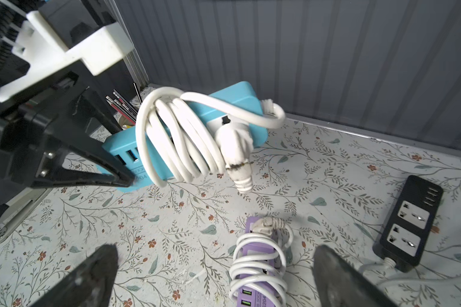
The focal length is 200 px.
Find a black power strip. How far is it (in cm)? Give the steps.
Location: (410, 223)
Edges: (391, 265), (430, 181)
Size in pixels = √((430 − 391)² + (265 − 181)²) = 93 px
Actual size ≈ 15.9 cm
Depth = focal length × actual size ÷ size in pixels = 200 × 15.9 ÷ 93 = 34.2 cm
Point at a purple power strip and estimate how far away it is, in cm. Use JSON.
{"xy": [255, 304], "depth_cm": 26.5}
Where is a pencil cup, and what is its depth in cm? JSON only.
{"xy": [121, 108], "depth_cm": 52.9}
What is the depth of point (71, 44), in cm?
13.0
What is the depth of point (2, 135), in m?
0.126
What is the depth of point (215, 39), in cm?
58.5
